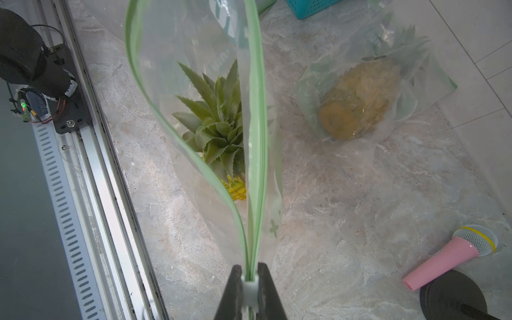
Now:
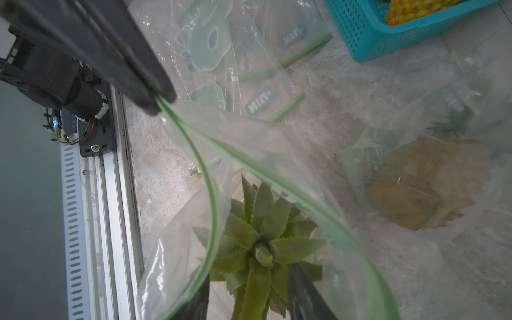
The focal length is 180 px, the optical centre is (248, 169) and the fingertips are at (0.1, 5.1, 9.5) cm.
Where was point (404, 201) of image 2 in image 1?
[341, 113]
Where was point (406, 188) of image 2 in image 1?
[340, 101]
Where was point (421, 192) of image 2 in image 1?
[350, 101]
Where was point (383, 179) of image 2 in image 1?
[326, 102]
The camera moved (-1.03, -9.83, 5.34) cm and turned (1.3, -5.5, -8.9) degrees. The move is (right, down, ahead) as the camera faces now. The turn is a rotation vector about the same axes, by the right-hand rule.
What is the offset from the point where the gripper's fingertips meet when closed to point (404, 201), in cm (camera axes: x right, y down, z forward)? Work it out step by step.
In image 1: (341, 113)
Lens distortion: small, but non-square pixels can throw off triangulation
Estimated depth ≈ 25.2 cm
Right of the camera ≈ 22.0 cm
Down from the camera ≈ 4.1 cm
Offset = (right, down, depth) - fingertips = (22.0, 4.1, 25.2) - (0.1, 5.1, 9.5) = (21.9, -1.0, 15.7) cm
Between the fingers? no
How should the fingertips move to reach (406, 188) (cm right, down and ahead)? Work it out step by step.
In image 1: (340, 101)
Lens distortion: small, but non-square pixels can throw off triangulation
Estimated depth ≈ 24.8 cm
Right of the camera ≈ 21.9 cm
Down from the camera ≈ 2.3 cm
Offset = (right, down, depth) - fingertips = (21.9, 2.3, 24.8) - (0.1, 5.1, 9.5) = (21.8, -2.8, 15.3) cm
Between the fingers? no
